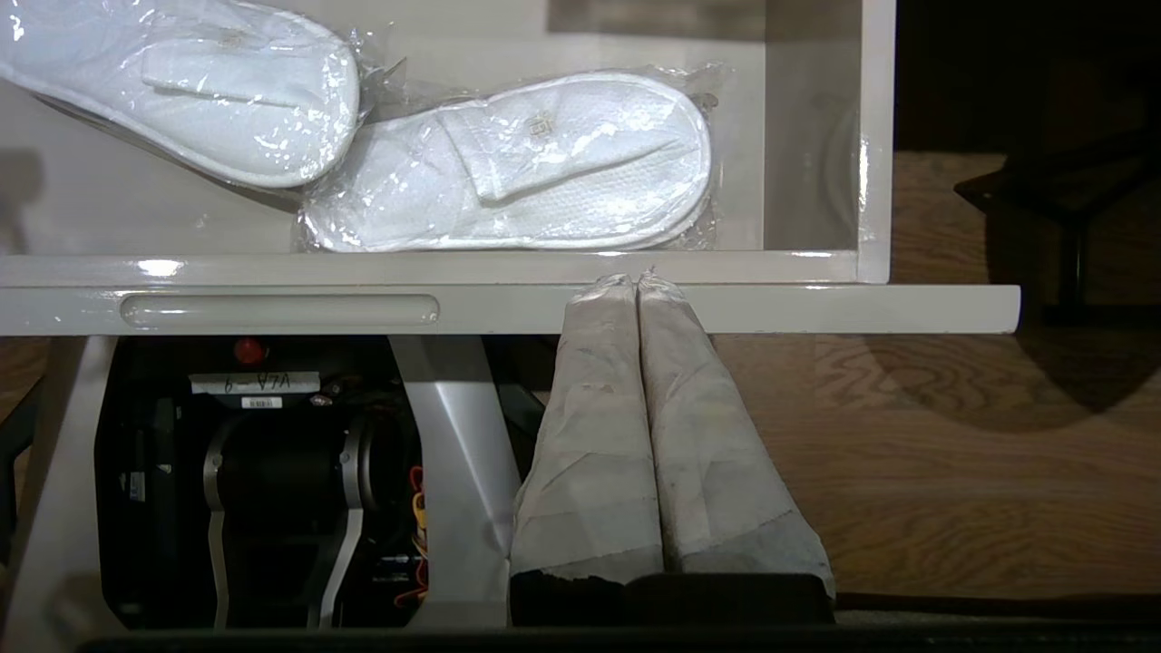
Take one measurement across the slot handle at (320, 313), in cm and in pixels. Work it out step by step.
Real span ≈ 11.7 cm
Endpoints: (121, 315), (437, 313)
Span in pixels = √((437 - 121)² + (315 - 313)²) = 316 px
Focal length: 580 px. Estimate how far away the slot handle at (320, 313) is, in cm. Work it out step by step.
Distance = focal length × real span / span in pixels = 580 × 11.7 / 316 = 21.5 cm
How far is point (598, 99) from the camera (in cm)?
36.6
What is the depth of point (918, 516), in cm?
81.3
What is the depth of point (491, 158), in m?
0.36
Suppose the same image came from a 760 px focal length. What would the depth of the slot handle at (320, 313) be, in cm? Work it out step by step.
Distance = focal length × real span / span in pixels = 760 × 11.7 / 316 = 28.1 cm
